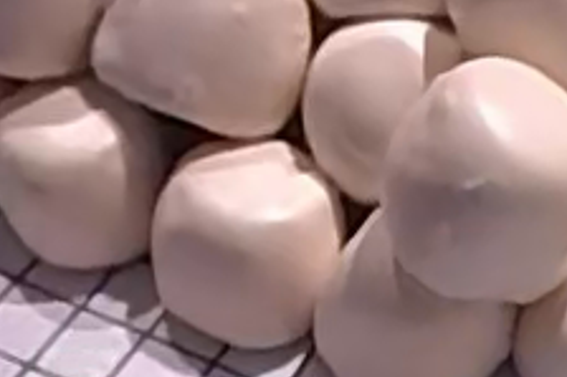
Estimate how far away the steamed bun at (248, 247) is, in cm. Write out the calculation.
Endpoints: (254, 142), (256, 352)
Actual size ≈ 9.6 cm
Apparent size = sqrt((256 - 254)^2 + (352 - 142)^2) = 210 px
Focal length ≈ 1460 px
Depth = focal length * actual size / apparent size = 1460 * 9.6 / 210 = 66.7 cm
